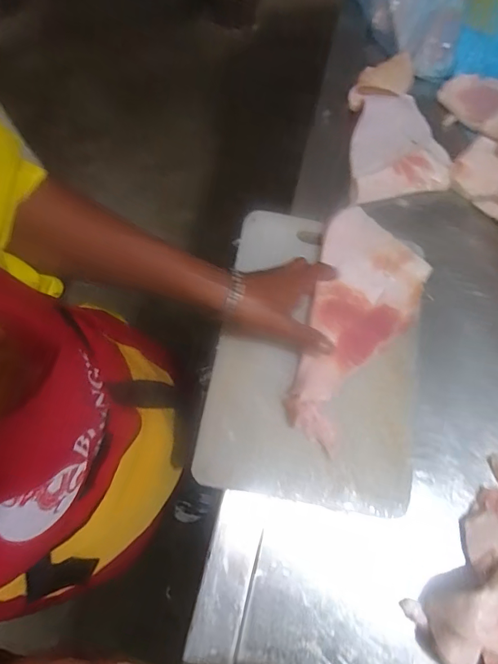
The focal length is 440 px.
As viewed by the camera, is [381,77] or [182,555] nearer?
[381,77]

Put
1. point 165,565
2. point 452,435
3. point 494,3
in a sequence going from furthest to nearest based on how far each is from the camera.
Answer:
point 165,565, point 494,3, point 452,435

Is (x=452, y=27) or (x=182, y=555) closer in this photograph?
(x=452, y=27)

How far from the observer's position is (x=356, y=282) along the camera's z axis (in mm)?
527

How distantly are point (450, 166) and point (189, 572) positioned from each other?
44.32 inches

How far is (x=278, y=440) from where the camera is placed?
1.585 feet

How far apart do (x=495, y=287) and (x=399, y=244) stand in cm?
14.1

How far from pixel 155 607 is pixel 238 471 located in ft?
2.93

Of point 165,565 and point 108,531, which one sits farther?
point 165,565

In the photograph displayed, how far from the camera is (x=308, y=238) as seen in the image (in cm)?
56.7

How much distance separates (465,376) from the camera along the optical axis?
531 millimetres

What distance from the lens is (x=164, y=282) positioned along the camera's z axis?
16.89 inches

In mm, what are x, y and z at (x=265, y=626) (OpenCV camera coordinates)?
(17, 306, 453)

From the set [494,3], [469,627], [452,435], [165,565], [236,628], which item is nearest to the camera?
[469,627]

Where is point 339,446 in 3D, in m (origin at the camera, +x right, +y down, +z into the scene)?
(0.101, 0.128, 0.487)

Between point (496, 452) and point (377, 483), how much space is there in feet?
0.47

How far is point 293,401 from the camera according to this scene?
48.1cm

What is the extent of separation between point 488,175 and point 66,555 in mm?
706

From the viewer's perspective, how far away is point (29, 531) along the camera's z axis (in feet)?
1.05

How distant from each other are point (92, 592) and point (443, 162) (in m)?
1.24

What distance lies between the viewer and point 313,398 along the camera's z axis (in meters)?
0.48

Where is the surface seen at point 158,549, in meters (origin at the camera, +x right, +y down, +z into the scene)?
(-0.246, 0.592, 1.186)

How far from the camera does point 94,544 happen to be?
1.618ft
